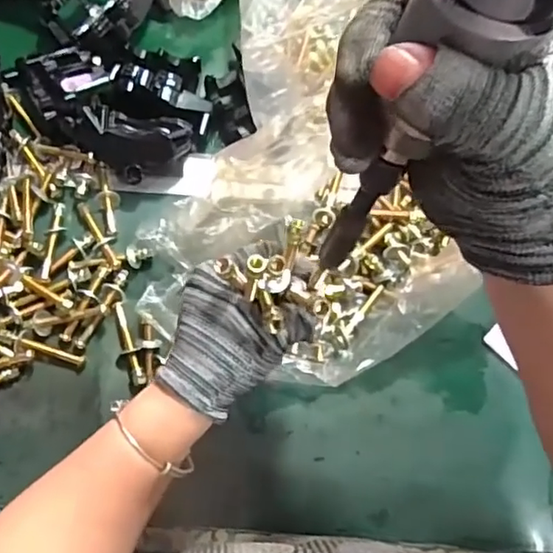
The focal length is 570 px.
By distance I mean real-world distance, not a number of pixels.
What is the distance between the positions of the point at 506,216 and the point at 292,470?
0.313 metres

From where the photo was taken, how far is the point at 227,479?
1.457ft

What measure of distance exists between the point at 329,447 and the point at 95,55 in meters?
0.406

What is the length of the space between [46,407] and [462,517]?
332 mm

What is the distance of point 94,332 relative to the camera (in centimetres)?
45.1

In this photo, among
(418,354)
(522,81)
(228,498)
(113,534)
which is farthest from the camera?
(418,354)

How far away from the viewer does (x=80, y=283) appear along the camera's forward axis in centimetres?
45.7

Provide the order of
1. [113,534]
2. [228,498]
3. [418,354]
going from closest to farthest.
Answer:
[113,534]
[228,498]
[418,354]

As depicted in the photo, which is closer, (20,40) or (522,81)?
(522,81)

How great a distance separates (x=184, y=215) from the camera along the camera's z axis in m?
0.452

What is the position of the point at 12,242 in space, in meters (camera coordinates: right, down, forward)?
(-0.223, -0.028, 0.454)

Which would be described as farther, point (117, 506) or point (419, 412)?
point (419, 412)

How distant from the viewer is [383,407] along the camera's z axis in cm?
48.0

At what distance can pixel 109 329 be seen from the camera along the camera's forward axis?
0.461 m

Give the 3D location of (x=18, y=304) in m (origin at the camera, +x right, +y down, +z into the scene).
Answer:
(-0.211, 0.023, 0.444)

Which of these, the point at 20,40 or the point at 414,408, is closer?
the point at 414,408

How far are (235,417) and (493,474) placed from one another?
0.204m

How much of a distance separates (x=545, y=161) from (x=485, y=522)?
0.369m

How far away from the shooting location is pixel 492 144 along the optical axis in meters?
0.171

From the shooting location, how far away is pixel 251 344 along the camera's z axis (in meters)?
0.332

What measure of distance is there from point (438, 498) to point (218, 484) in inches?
6.73

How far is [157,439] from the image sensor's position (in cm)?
33.3

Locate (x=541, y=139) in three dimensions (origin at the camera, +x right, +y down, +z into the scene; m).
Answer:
(0.075, -0.040, 0.173)
